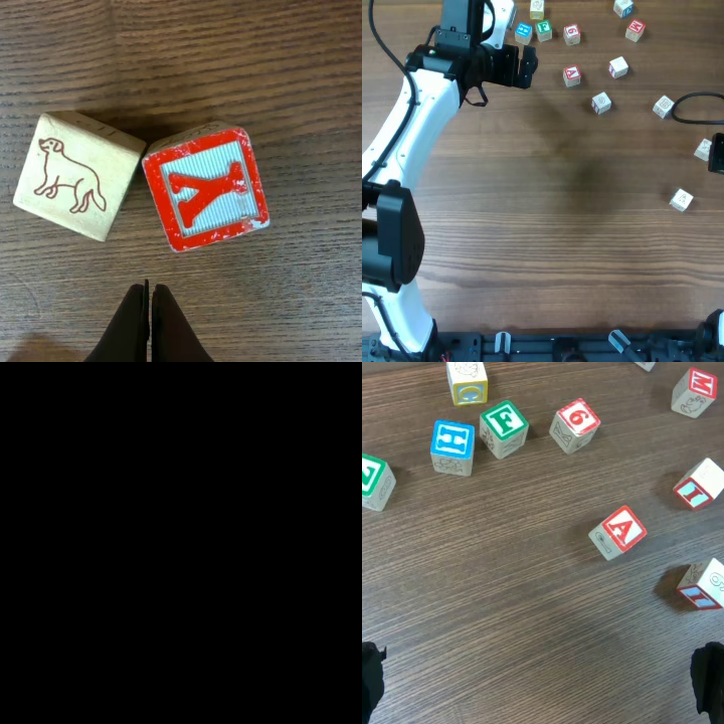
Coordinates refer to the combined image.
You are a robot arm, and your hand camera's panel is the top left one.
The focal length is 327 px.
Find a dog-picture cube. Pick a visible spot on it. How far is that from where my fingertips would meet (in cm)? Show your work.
Where the fingertips would meet: at (149, 300), depth ≈ 9.5 cm
Dog-picture cube: at (75, 174), depth ≈ 9.2 cm
Forward = object depth − fingertip depth = 9.2 − 9.5 = -0.3 cm
Right of the fingertips ≈ -2.1 cm
Down from the fingertips ≈ -3.6 cm
Distance = √(forward² + right² + down²) = √((-0.3)² + (-2.1)² + (-3.6)²) = 4.2 cm
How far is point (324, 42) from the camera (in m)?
0.11
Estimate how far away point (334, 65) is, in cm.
10.9
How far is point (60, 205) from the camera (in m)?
0.10
